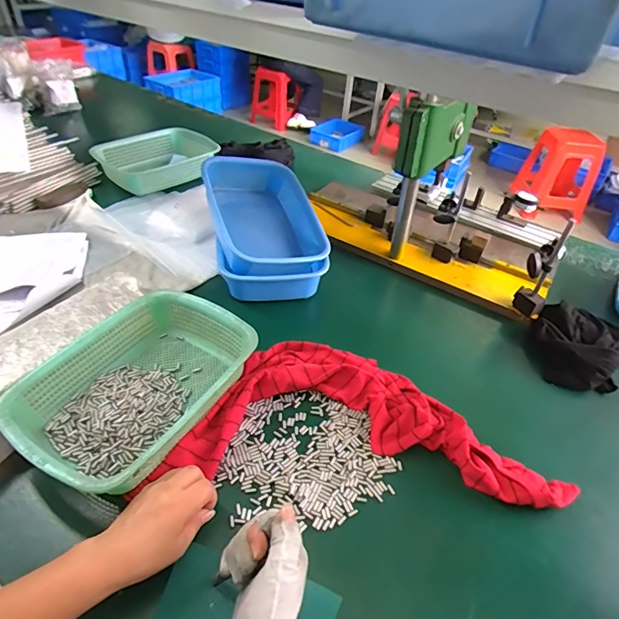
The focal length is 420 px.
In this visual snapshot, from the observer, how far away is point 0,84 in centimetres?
138.5

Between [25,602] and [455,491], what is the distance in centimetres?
46.8

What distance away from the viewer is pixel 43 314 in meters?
0.662

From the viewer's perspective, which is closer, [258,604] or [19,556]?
[258,604]

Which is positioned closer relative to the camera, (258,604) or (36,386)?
(258,604)

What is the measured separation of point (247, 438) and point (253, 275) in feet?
1.008

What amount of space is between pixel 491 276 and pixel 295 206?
17.26 inches

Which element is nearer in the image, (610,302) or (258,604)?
(258,604)

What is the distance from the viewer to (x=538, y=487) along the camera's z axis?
20.37 inches

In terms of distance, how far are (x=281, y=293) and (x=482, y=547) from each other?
0.496 metres

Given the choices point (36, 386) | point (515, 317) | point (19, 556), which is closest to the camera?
point (19, 556)

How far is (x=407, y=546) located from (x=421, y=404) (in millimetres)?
179

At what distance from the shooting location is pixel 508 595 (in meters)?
0.453

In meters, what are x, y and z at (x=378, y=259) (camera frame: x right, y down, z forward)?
(0.149, -0.109, 0.914)

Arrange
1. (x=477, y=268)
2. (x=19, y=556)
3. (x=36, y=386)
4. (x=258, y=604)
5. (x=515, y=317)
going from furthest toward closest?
(x=477, y=268) > (x=515, y=317) > (x=36, y=386) > (x=19, y=556) > (x=258, y=604)

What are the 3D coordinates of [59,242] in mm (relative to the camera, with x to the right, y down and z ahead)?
(-503, -135, 844)

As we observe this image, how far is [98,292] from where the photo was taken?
2.350 ft

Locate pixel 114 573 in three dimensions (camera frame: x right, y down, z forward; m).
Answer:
(-0.183, 0.248, 0.394)

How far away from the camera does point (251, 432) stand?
22.84 inches

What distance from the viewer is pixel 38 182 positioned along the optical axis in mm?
972

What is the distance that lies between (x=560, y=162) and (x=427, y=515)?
2.563 m

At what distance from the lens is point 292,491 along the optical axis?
1.712ft

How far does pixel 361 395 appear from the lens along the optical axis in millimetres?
623
